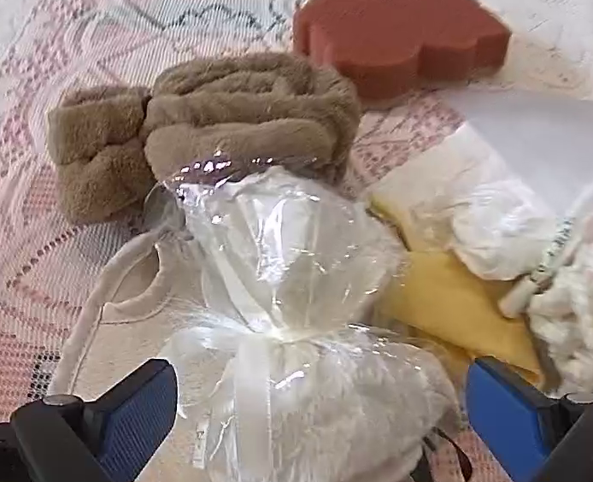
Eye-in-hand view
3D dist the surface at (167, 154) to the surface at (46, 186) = 10.0 centimetres
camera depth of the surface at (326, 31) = 33.9 centimetres
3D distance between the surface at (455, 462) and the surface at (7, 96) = 30.6 centimetres
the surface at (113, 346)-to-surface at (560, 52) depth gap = 15.5 centimetres
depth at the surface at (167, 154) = 23.3 centimetres
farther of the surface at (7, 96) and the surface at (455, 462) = the surface at (7, 96)
